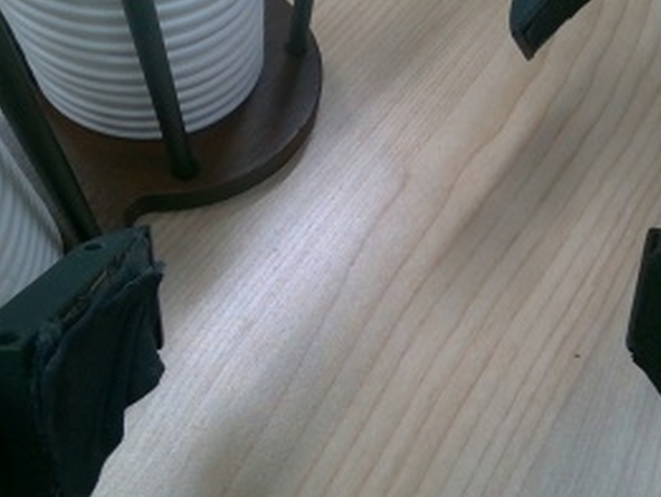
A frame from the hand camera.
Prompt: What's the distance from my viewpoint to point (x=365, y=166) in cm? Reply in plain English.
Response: About 19.5 cm from the camera.

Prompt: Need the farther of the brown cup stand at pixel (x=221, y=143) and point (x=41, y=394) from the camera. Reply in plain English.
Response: I'd go with the brown cup stand at pixel (x=221, y=143).

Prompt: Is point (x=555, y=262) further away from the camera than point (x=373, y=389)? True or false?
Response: True.

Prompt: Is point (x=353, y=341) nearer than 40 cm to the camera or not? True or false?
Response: True.

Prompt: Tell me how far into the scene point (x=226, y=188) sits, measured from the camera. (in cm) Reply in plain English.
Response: The camera is 17.6 cm from point (x=226, y=188).

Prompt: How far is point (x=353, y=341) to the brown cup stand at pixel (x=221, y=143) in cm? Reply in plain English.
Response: Somewhere around 7.6 cm.

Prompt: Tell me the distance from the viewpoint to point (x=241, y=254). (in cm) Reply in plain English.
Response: Maybe 17.4 cm.

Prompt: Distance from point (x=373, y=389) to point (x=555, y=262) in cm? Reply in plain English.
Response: approx 7.8 cm

